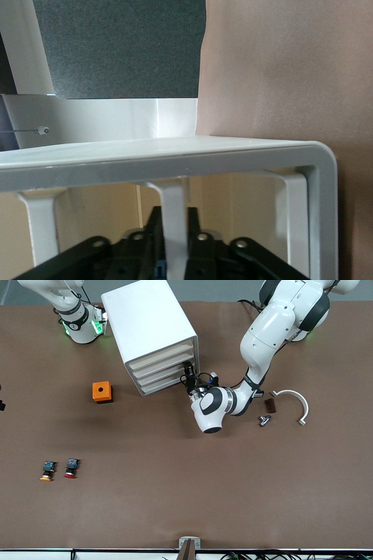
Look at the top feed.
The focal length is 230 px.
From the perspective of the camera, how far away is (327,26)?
136 mm

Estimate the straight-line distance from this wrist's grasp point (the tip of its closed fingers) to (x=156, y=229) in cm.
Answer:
4.3

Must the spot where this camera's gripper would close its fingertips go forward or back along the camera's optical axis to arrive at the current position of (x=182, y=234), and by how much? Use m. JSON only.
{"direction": "back", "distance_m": 0.049}

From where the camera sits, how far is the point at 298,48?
16.5cm

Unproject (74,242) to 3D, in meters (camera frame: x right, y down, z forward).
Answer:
(-0.066, 0.058, 0.131)

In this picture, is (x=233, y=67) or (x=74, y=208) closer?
(x=74, y=208)

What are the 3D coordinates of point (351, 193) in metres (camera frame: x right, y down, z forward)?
(0.090, 0.028, 0.123)

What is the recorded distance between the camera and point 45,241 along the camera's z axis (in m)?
0.110

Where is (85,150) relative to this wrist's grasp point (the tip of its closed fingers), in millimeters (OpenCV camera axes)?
(-74, -55, 21)

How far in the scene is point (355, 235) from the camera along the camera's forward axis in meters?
0.121

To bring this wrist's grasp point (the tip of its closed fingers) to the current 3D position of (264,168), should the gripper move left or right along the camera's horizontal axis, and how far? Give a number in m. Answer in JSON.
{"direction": "right", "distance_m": 0.049}

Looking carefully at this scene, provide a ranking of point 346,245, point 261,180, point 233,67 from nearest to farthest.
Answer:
point 346,245
point 261,180
point 233,67

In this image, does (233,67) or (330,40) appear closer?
(330,40)

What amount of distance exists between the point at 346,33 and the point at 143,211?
251 millimetres

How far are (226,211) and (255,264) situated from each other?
0.490 feet

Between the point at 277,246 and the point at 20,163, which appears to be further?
the point at 277,246

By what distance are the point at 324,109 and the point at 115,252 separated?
5.73 inches

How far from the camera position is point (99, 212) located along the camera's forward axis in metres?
0.176

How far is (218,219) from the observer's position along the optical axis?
0.258 metres

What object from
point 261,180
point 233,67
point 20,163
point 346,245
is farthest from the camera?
point 233,67

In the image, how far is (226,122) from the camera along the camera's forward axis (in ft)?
1.122

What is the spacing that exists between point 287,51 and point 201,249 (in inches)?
6.28

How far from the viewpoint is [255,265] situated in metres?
0.097

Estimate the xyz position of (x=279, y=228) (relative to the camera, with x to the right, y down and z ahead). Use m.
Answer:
(0.057, 0.054, 0.142)

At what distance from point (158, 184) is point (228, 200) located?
0.148m

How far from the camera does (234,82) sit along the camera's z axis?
0.301m

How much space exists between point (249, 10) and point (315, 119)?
0.164 m
